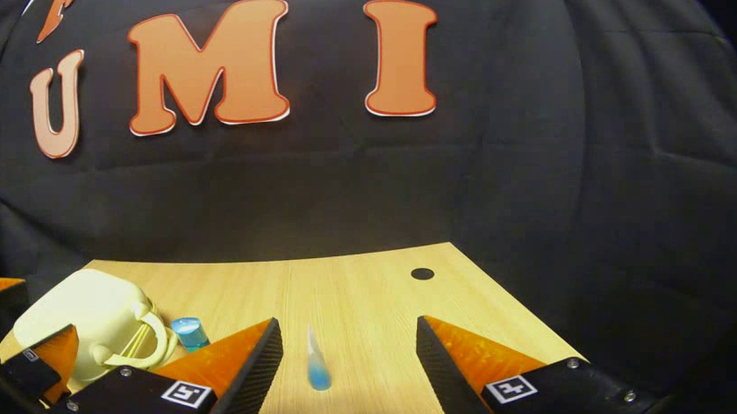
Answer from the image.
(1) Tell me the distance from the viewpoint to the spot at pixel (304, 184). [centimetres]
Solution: Roughly 61.2 cm.
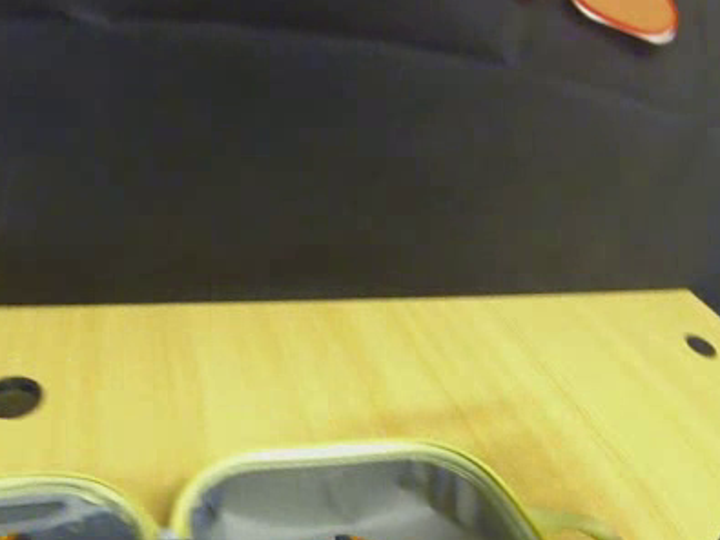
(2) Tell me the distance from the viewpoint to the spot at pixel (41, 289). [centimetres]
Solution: Roughly 50.4 cm.
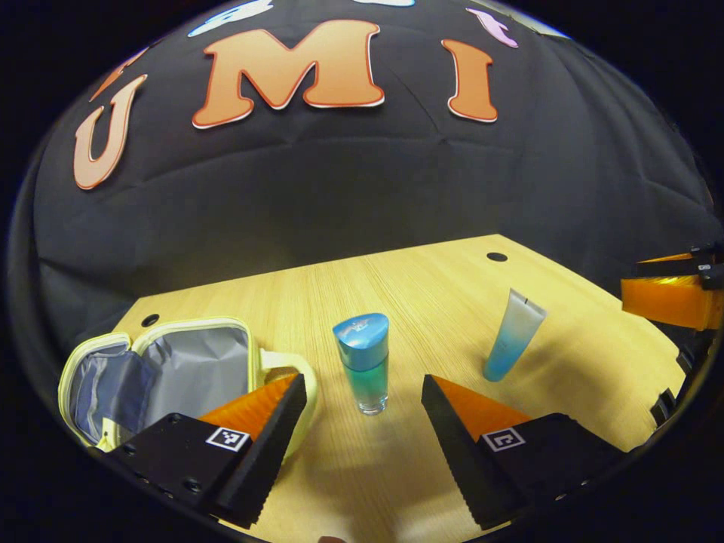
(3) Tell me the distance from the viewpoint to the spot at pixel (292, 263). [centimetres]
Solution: Roughly 55.3 cm.
